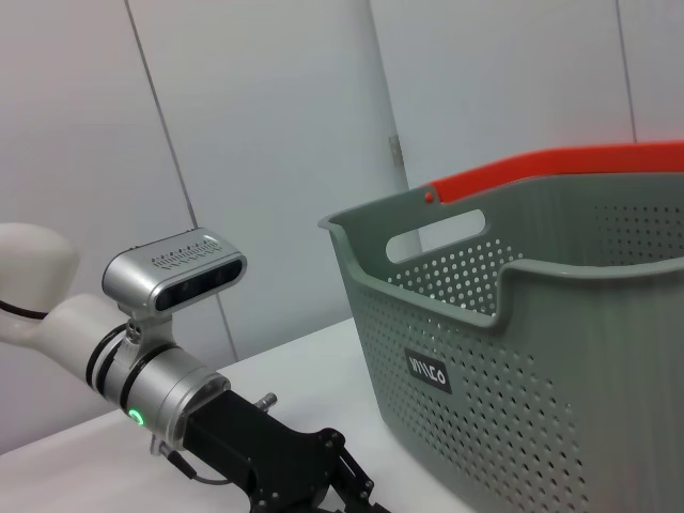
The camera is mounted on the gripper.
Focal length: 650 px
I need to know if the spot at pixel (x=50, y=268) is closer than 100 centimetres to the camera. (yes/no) yes
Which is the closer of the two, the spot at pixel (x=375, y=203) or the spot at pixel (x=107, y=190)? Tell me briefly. It's the spot at pixel (x=375, y=203).
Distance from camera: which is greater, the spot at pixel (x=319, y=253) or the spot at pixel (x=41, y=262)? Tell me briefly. The spot at pixel (x=319, y=253), by depth.
